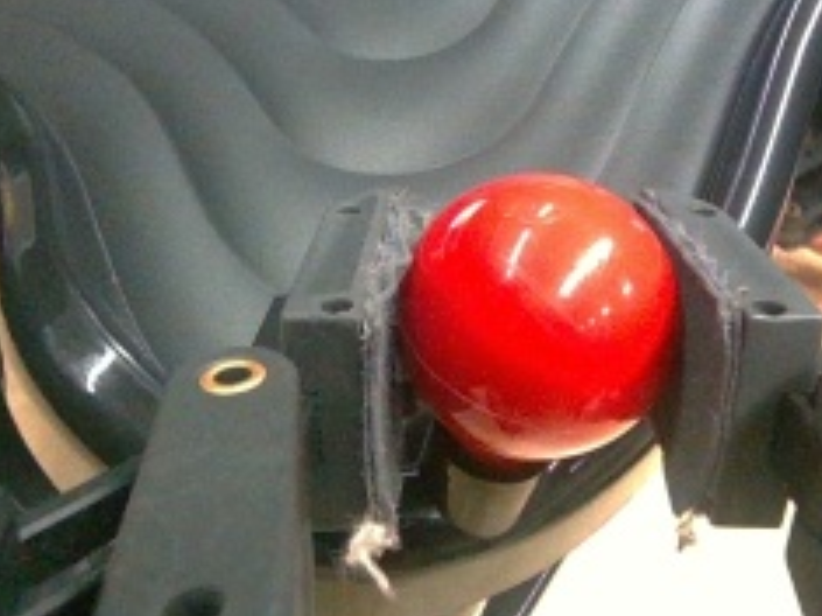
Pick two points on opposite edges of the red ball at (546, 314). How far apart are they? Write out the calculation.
Real size ≈ 3.1 cm
Endpoints: (404, 343), (672, 290)
Size in pixels = √((672 − 404)² + (343 − 290)²) = 273 px
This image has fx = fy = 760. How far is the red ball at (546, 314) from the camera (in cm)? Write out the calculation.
Distance from the camera = focal length × real size / size in pixels = 760 × 3.1 / 273 = 8.6 cm
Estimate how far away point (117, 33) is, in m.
0.18
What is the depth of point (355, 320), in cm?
7.3
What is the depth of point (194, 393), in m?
0.07
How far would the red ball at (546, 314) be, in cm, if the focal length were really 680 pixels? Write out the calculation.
Distance from the camera = focal length × real size / size in pixels = 680 × 3.1 / 273 = 7.7 cm
